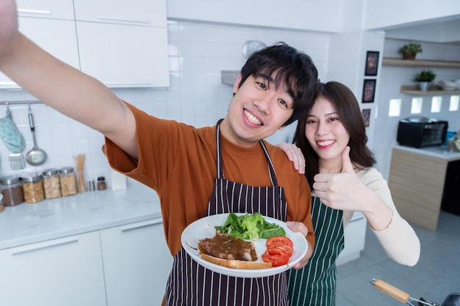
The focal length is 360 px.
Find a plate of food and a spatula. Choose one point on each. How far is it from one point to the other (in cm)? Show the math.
Plate of food: pixel (244, 249), depth ≈ 82.5 cm
Spatula: pixel (15, 156), depth ≈ 159.8 cm
Difference across the image ≈ 99.9 cm
Depth difference = 159.8 − 82.5 = 77.3 cm
Distance = √(difference across the image² + depth difference²) = √(99.9² + 77.3²) = 126.3 cm
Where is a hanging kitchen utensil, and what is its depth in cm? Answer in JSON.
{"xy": [34, 151], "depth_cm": 165.3}
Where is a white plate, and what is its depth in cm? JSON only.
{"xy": [260, 247], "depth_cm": 85.8}
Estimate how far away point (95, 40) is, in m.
1.428
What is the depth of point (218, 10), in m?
1.826
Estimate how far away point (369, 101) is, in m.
2.248
